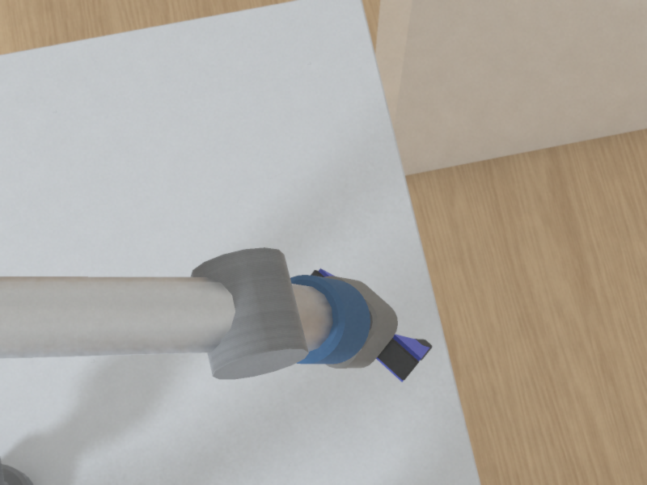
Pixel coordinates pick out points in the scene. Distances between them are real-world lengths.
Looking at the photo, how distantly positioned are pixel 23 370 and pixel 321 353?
0.597 m

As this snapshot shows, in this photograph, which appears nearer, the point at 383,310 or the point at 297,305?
the point at 297,305

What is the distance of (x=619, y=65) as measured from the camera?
182.0 centimetres

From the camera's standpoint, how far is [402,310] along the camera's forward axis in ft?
4.036

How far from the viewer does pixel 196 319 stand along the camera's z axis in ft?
1.992

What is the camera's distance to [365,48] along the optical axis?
1.322 m

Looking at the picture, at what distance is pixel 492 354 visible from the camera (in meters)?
1.994

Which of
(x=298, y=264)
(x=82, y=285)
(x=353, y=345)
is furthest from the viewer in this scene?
(x=298, y=264)

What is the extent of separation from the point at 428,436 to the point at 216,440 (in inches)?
8.33

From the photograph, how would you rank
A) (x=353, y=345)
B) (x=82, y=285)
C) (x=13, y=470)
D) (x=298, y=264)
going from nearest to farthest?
(x=82, y=285)
(x=353, y=345)
(x=13, y=470)
(x=298, y=264)

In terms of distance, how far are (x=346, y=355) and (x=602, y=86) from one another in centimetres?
127.8

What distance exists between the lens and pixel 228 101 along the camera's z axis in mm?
1302

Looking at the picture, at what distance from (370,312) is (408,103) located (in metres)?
1.086

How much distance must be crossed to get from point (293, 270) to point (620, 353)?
0.932m

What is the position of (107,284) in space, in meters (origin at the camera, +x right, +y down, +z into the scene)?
(-0.108, 0.021, 0.593)

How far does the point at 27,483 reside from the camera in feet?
3.756

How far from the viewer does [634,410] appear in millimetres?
1965

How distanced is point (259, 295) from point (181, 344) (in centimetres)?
4.8

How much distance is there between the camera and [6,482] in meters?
1.141

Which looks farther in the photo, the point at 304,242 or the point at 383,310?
the point at 304,242

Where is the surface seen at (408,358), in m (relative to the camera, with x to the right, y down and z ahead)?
(0.055, 0.075, 0.773)

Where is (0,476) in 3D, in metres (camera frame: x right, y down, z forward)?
(-0.292, 0.212, 1.077)

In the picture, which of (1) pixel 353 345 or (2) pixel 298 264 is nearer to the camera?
(1) pixel 353 345
